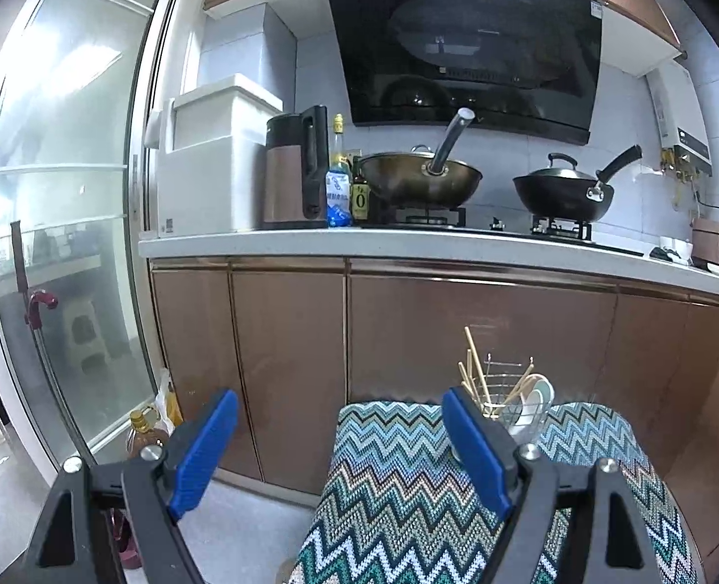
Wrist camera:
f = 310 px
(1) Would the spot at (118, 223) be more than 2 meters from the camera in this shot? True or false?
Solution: false
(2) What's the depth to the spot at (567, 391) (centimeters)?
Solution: The spot at (567, 391) sits about 53.1 centimeters away.
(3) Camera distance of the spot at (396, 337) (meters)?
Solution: Roughly 0.576 meters from the viewpoint.
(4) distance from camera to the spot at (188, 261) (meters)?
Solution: Estimated at 0.631 meters.
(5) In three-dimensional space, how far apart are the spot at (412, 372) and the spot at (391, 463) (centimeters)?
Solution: My estimate is 20.1 centimeters.
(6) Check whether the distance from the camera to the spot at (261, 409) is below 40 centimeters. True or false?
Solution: false
